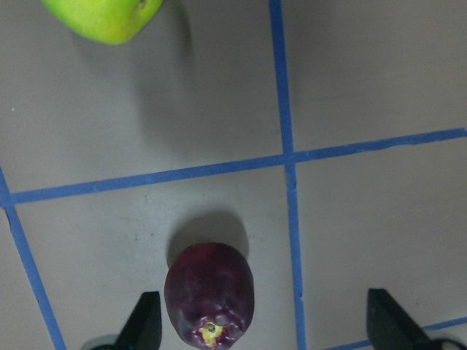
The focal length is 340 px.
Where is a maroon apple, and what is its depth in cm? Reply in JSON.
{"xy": [208, 289], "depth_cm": 25.6}
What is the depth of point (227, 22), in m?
0.26
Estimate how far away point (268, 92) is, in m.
0.28
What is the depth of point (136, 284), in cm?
31.7
